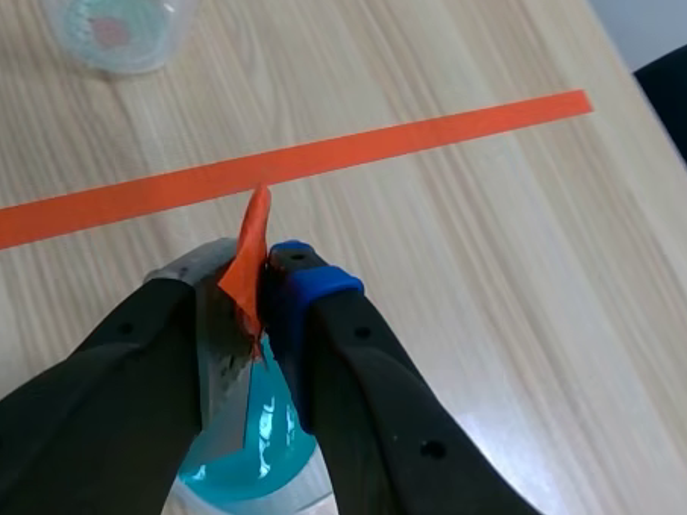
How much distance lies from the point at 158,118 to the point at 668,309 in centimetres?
36.1

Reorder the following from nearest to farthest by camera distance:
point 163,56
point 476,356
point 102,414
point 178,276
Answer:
point 102,414, point 178,276, point 163,56, point 476,356

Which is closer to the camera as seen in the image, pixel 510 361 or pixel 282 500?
pixel 282 500

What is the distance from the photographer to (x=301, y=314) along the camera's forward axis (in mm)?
103

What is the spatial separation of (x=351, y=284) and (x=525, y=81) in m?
0.391

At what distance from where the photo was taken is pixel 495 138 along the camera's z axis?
414 mm

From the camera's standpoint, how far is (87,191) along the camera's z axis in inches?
11.51

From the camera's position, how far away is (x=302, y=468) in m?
0.266

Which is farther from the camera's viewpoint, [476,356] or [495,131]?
[495,131]

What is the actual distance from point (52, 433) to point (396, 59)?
38.0cm

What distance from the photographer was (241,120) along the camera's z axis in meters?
0.342

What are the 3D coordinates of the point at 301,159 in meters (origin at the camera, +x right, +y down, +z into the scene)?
(-0.025, -0.057, 0.347)

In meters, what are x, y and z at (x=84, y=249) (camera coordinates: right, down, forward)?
(-0.126, -0.004, 0.282)

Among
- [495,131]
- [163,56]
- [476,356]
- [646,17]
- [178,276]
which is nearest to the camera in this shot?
[178,276]

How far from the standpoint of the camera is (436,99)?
1.333ft

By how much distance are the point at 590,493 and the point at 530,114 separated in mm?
257

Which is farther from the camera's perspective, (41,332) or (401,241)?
(401,241)

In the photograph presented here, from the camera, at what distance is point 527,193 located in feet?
1.337

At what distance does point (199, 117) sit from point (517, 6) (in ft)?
0.944

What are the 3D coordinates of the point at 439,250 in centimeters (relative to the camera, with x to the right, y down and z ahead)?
(5.7, -0.4, 36.3)

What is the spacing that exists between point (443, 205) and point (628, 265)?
0.148 metres

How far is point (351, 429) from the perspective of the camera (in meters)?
0.082

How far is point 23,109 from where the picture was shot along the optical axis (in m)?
0.296
